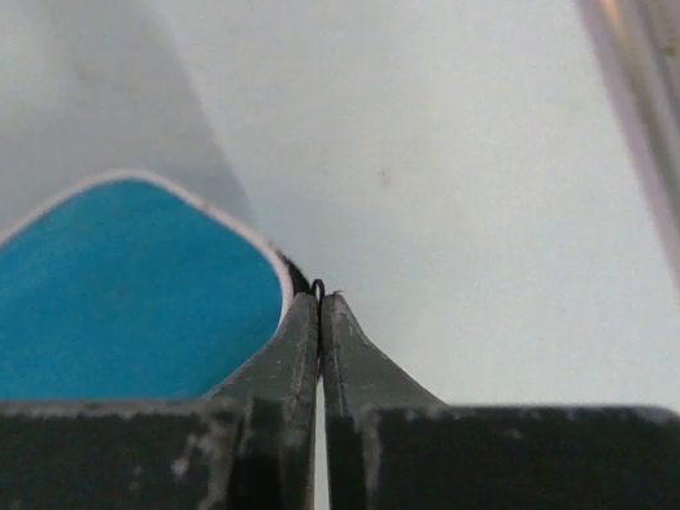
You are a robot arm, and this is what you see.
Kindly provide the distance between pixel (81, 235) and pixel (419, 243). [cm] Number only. 12.6
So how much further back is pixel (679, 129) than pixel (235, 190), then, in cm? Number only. 4.9
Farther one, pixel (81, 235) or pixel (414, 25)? pixel (414, 25)
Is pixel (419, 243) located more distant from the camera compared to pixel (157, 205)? yep
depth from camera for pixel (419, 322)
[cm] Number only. 22.9
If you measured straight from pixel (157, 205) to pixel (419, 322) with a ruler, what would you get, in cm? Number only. 11.2
